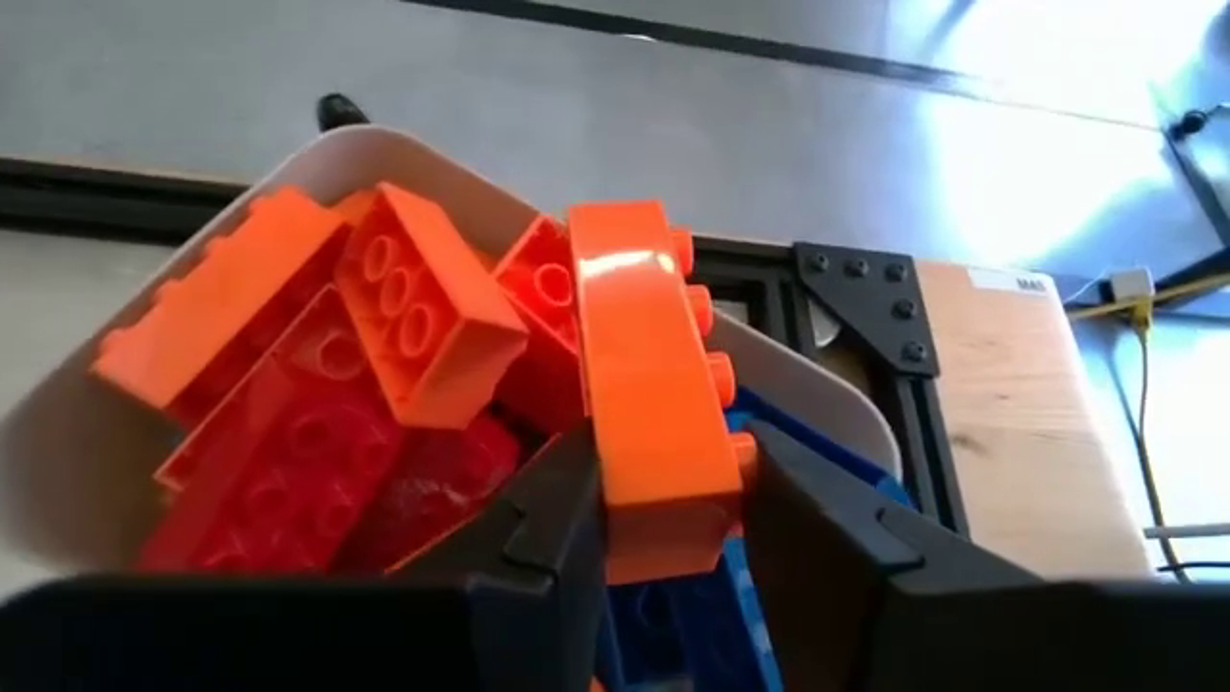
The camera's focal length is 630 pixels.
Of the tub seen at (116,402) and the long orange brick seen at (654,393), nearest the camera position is the long orange brick.
